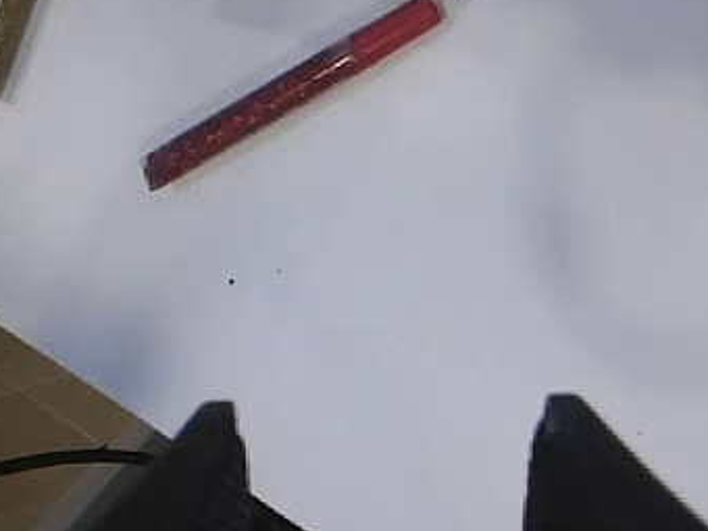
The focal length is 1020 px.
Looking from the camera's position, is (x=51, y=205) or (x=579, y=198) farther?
(x=51, y=205)

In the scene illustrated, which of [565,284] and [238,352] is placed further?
[238,352]

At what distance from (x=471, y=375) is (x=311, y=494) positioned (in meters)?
0.079

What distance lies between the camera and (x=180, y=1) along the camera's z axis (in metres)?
0.402

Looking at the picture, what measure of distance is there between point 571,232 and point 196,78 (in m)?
0.158

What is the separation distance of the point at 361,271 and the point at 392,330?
0.025 metres

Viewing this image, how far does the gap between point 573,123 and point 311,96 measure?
0.097 metres

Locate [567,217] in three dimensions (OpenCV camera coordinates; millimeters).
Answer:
(76, -17, 363)

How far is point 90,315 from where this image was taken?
423mm

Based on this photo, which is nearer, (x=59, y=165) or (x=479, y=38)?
(x=479, y=38)

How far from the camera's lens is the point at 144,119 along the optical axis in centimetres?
41.0

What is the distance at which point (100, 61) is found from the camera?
415 mm

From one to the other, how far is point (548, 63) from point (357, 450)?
161mm

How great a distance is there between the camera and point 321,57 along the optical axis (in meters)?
0.375

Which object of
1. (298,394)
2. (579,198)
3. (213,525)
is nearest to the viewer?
(213,525)

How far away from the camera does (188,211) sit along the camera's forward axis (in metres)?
0.407

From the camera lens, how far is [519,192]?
0.367m

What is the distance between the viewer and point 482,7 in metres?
0.366

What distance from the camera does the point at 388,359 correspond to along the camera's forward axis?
15.22 inches

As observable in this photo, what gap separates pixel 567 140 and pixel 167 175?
15.3 cm

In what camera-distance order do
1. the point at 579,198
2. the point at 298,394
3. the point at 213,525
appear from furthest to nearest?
the point at 298,394, the point at 579,198, the point at 213,525

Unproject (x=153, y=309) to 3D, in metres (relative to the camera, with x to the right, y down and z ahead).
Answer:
(-0.080, 0.017, 0.415)

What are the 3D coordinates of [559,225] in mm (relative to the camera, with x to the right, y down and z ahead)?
(74, -14, 364)
